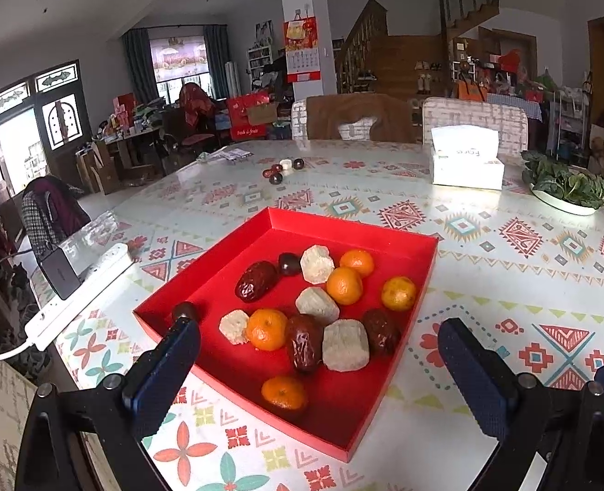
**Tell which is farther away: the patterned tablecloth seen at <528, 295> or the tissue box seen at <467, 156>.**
The tissue box.

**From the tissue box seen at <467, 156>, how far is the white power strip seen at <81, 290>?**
0.654m.

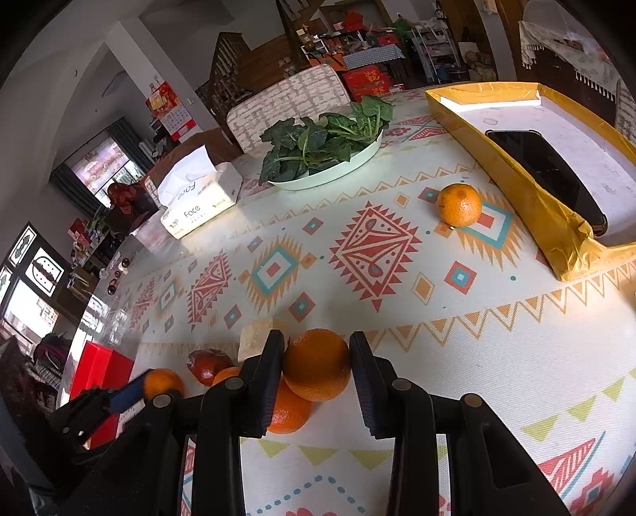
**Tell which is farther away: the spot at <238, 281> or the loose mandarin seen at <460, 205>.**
The spot at <238, 281>.

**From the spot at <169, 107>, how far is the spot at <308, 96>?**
2.197m.

